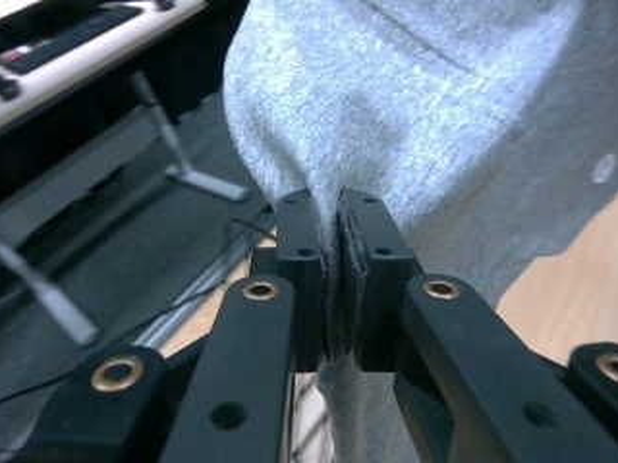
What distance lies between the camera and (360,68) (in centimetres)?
14.4

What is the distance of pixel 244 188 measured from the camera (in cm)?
171.4

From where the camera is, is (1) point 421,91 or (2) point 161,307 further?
(2) point 161,307

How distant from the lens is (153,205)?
182.0cm

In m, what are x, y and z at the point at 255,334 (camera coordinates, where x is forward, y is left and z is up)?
(0.062, 0.008, -0.015)

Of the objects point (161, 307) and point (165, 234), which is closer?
point (161, 307)

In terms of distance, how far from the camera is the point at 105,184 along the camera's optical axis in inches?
78.60

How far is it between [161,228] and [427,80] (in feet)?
5.484

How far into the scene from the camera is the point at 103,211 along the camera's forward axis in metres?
1.872

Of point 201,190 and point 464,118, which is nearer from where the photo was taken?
point 464,118

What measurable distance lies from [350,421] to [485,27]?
143 mm

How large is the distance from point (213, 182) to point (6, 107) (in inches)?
34.89

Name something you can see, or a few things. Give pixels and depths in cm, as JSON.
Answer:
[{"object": "beanie", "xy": [449, 116], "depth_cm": 14.5}]

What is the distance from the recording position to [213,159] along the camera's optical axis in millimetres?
1949

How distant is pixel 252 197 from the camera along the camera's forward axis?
67.24 inches

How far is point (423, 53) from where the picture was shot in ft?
0.499

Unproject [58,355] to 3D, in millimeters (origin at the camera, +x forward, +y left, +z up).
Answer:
(1342, 820, -408)

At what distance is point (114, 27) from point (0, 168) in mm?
783
